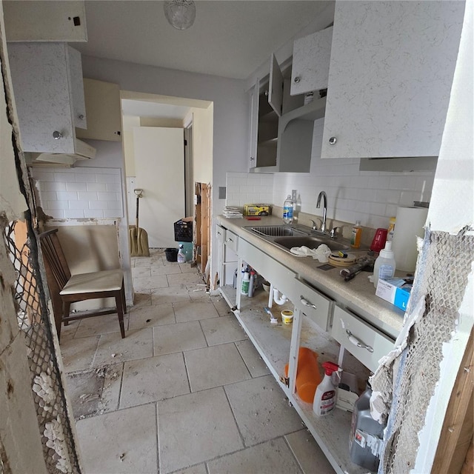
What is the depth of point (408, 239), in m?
1.178
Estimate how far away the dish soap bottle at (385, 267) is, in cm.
100.0
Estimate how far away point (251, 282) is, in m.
2.682
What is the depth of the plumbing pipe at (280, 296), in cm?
219.5
